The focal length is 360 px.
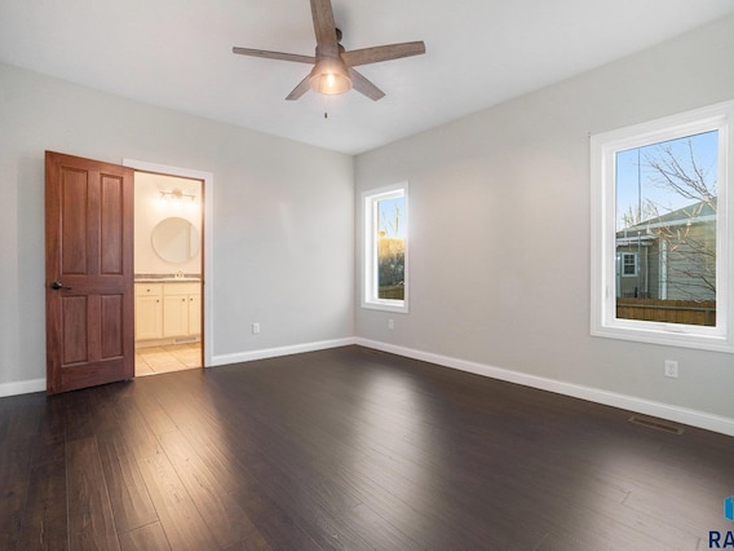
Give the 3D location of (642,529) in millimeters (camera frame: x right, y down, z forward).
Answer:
(1205, 1114, 1634)

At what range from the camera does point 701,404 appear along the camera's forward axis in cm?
273

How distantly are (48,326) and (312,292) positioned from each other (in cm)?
291

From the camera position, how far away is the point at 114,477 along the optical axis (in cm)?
191

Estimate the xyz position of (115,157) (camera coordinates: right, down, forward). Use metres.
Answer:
(-2.58, -1.21, 3.58)

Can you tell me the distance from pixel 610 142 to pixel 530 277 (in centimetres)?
133

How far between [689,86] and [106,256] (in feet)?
16.9

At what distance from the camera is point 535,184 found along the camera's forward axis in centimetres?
363

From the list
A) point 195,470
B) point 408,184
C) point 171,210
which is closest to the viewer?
point 195,470

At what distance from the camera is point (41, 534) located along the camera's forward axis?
1480mm

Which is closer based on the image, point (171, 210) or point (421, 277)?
point (421, 277)

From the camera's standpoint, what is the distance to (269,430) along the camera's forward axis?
2551 millimetres

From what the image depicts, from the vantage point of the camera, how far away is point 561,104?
344 cm

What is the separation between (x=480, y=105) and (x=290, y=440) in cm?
371

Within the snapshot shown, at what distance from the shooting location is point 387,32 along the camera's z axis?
2686 mm

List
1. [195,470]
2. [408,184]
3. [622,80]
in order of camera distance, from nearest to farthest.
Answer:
[195,470] < [622,80] < [408,184]

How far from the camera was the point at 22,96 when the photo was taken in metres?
3.12

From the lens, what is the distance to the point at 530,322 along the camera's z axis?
3653 millimetres

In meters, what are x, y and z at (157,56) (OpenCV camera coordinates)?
(-1.75, -1.82, 2.93)

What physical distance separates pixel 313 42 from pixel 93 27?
1.62m

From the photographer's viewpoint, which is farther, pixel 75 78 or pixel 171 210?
pixel 171 210

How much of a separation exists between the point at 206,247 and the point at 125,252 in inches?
32.4

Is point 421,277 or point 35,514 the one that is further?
point 421,277
